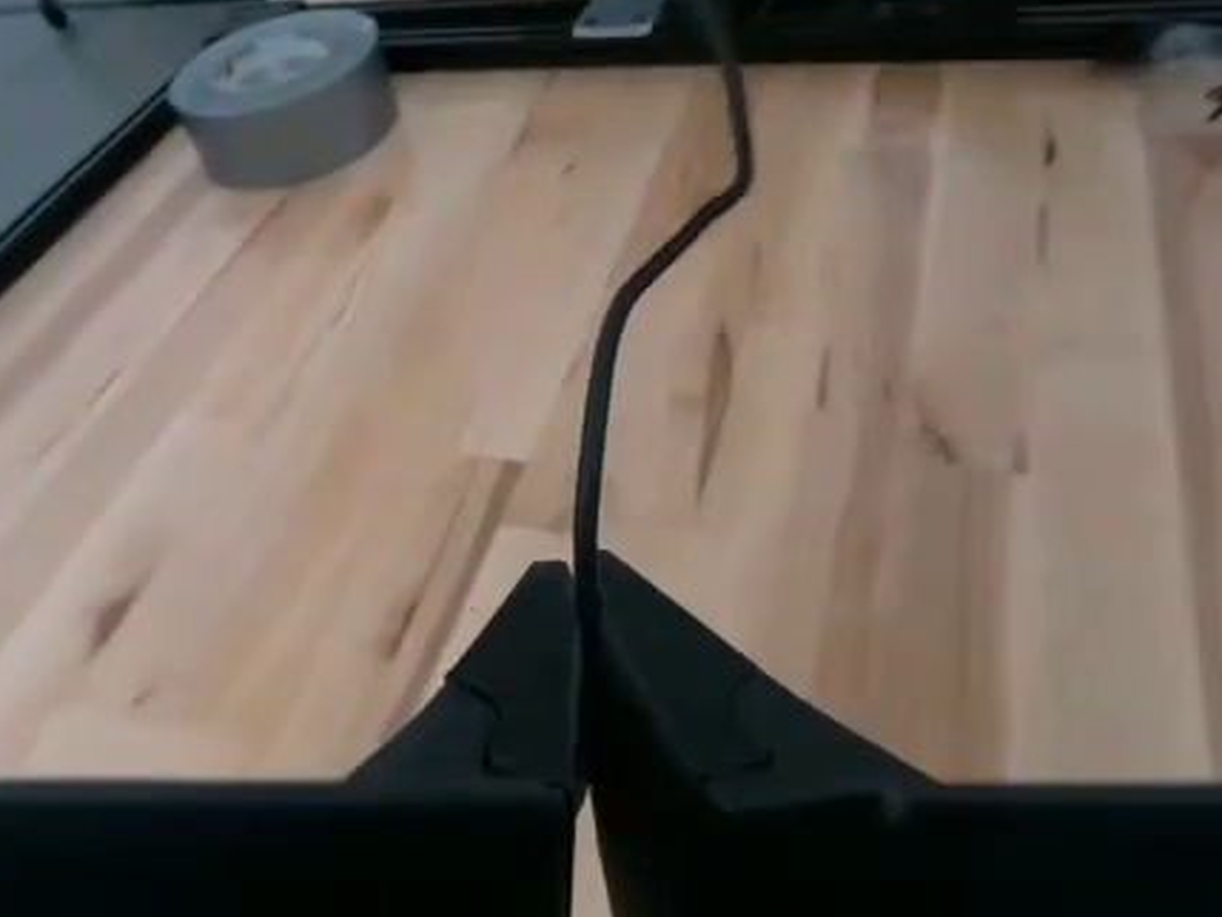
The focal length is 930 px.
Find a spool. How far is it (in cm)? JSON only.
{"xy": [277, 95], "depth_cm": 53.7}
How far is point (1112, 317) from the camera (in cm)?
35.8
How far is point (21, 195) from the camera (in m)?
2.236
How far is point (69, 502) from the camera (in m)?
0.411
